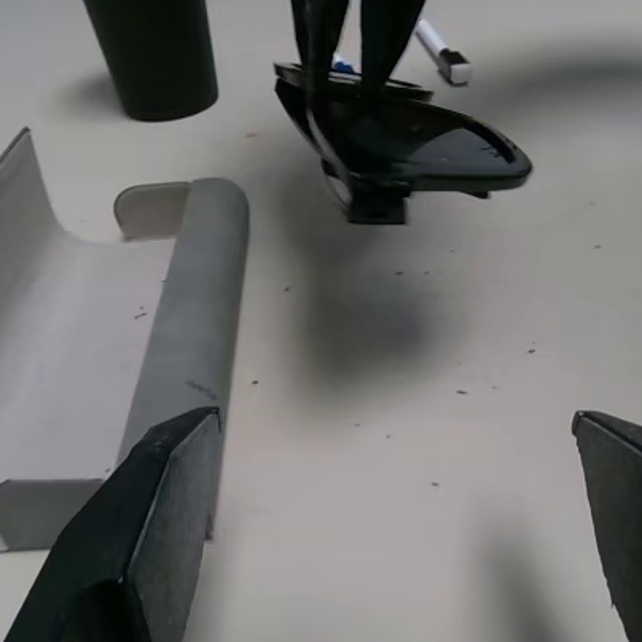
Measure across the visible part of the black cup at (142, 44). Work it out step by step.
Actual size ≈ 6.3 cm
Edge pixels: (102, 51), (209, 35)
Size in the image = √((209 - 102)² + (51 - 35)²) = 108 px
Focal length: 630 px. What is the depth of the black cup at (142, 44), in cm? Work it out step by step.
Depth = focal length · actual size / size in the image = 630 · 6.3 / 108 = 36.8 cm
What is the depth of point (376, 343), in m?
0.220
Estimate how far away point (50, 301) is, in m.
0.248
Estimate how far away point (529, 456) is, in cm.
18.0
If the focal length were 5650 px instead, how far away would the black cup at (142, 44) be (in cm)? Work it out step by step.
Depth = focal length · actual size / size in the image = 5650 · 6.3 / 108 = 329.6 cm
